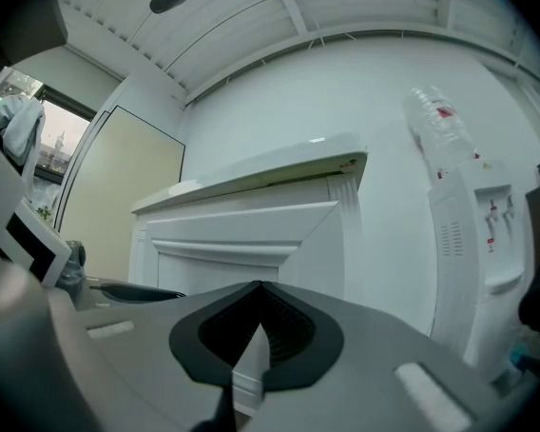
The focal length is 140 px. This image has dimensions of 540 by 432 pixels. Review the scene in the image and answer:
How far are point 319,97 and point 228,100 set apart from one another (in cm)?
109.1

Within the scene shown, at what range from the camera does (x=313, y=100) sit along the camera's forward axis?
855 mm

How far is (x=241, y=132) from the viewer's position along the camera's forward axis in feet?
3.56

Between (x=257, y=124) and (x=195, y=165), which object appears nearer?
(x=257, y=124)

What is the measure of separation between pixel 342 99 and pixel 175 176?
5.406ft

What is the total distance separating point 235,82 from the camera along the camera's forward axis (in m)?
1.44

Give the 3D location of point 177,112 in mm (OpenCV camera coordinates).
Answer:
(-1403, -1571, 1663)

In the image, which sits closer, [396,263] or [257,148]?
[396,263]

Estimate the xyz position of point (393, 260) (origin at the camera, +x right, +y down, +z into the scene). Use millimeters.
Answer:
(547, 197, 513)

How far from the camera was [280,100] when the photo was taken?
3.242 feet

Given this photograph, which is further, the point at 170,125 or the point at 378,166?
the point at 170,125

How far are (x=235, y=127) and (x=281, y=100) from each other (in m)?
0.47

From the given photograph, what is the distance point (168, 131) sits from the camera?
152.0 centimetres

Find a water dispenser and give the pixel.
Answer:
(480, 249)

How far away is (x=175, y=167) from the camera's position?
52.93 inches

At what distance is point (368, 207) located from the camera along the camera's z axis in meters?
0.60

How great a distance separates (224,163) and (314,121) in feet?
2.40

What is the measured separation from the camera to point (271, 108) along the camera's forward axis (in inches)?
39.71
